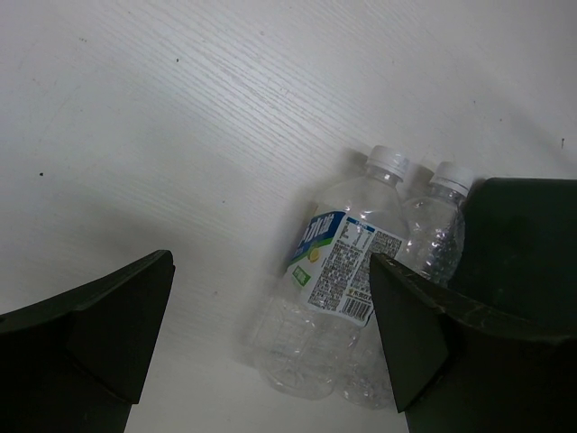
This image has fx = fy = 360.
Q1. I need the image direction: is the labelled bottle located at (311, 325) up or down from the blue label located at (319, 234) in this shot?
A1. Down.

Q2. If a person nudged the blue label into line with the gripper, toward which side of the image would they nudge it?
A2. Left.

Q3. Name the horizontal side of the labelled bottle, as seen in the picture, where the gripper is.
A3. Left.

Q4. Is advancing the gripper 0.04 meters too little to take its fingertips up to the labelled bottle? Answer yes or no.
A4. No.

